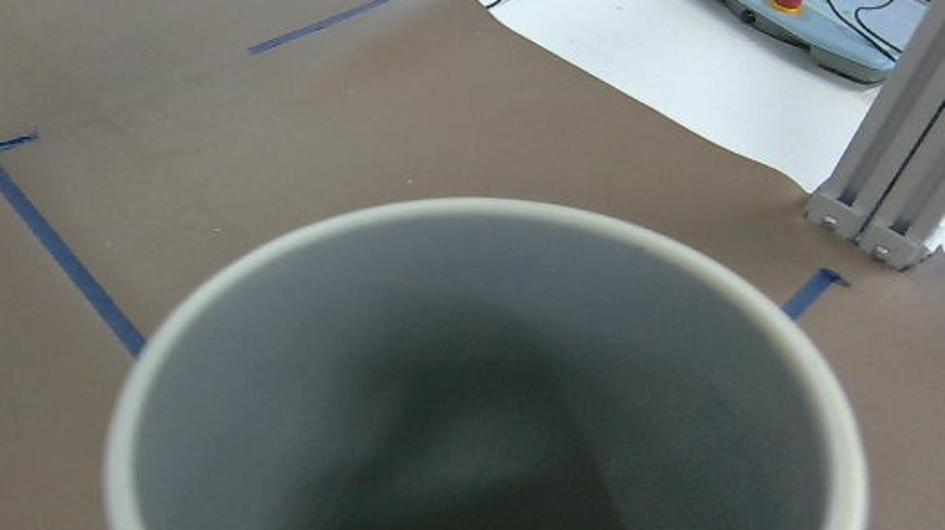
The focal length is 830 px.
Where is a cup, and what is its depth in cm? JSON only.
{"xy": [430, 406], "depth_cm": 14.6}
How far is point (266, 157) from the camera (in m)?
0.55
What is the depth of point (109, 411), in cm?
39.5
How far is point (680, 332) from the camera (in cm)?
12.0
